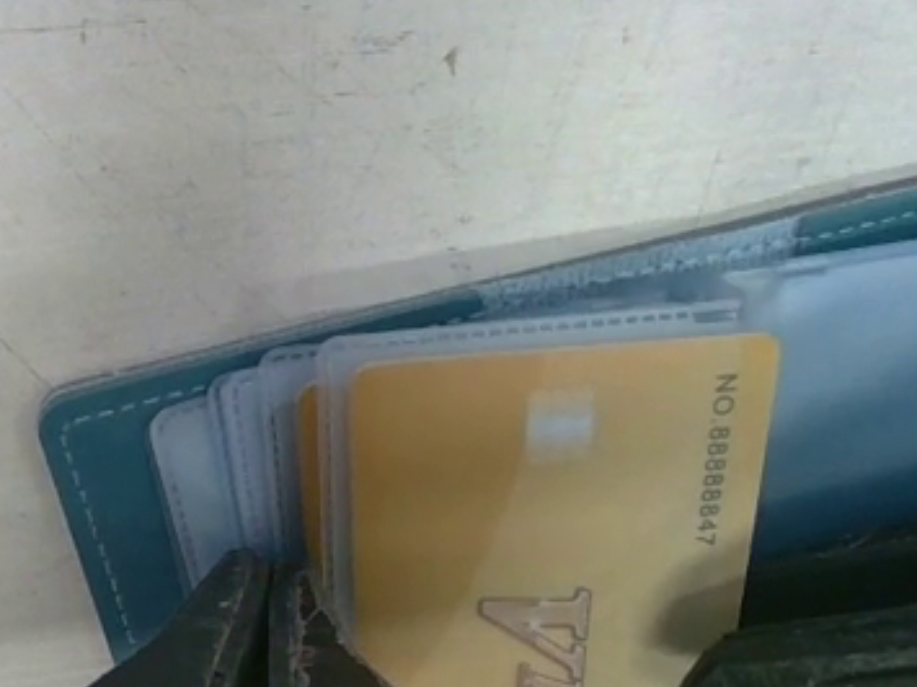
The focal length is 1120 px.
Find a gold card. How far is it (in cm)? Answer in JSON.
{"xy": [551, 463], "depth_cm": 14.6}
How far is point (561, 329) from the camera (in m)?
0.139
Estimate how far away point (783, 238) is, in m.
0.149
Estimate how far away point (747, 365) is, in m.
0.144
